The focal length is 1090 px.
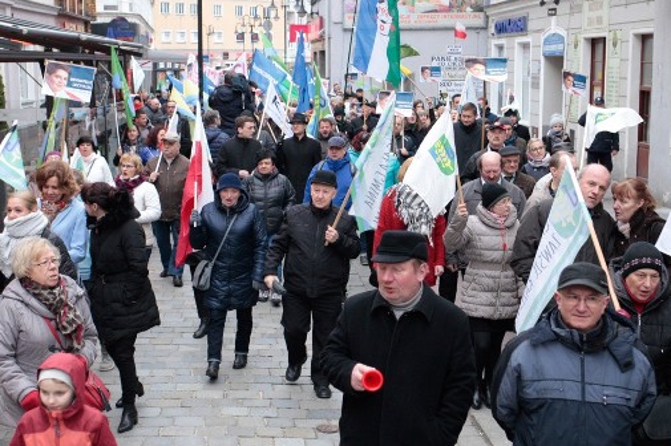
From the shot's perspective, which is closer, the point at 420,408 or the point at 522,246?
the point at 420,408

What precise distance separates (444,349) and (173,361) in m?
5.35

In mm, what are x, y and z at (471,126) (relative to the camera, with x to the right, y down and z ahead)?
(1714, -1219, 14005)

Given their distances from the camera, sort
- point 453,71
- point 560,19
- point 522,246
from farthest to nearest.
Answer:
1. point 560,19
2. point 453,71
3. point 522,246

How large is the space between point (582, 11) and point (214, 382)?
1873 cm

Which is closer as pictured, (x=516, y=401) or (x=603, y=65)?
(x=516, y=401)

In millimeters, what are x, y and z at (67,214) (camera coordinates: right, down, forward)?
(-1939, -63, 7844)

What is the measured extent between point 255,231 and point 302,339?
3.17 ft

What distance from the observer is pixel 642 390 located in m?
4.35

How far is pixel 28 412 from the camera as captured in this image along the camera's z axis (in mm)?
4586

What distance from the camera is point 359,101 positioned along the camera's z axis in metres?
26.9

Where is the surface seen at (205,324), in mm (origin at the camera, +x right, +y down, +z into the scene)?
(-1228, 959, 10264)

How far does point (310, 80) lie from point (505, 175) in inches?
343

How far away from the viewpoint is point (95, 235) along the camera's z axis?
7597 mm

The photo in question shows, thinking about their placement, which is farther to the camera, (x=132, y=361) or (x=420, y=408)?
(x=132, y=361)

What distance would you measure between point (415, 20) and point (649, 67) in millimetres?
19266

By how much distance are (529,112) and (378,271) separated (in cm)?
2684

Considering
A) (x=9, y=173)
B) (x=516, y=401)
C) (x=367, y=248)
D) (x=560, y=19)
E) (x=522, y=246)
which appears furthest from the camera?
(x=560, y=19)

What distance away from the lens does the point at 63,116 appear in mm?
14397

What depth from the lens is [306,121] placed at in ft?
44.4

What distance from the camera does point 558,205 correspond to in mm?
5477

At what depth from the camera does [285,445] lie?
291 inches

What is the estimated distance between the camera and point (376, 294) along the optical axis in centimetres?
459
